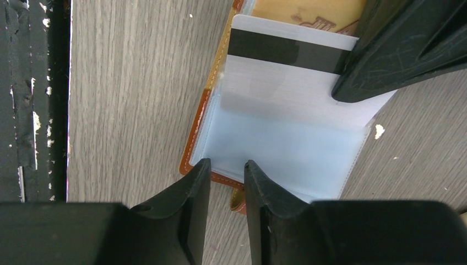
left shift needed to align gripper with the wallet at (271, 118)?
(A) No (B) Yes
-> A
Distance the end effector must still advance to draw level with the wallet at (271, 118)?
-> 0.6 in
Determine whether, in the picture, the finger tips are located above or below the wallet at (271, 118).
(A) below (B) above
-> A
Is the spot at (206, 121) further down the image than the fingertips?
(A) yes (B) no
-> B
